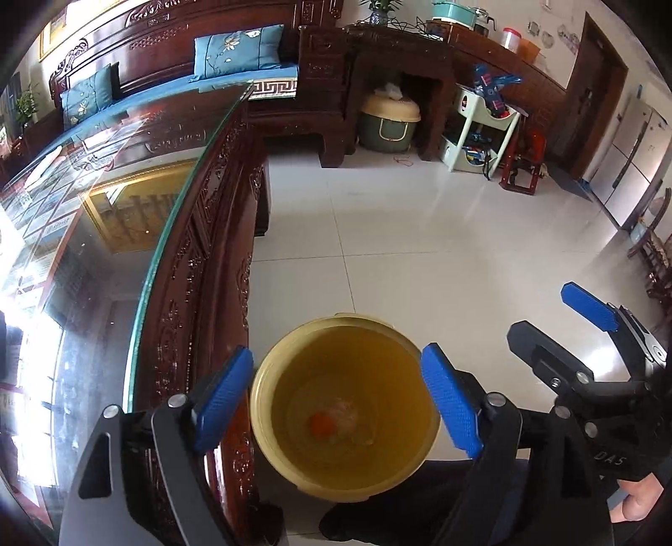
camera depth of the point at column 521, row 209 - 47.8 in
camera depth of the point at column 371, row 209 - 39.1 in
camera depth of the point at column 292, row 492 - 17.1 in
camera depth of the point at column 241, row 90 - 16.1 in
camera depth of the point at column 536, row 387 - 24.5 in
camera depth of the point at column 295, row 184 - 40.9 in
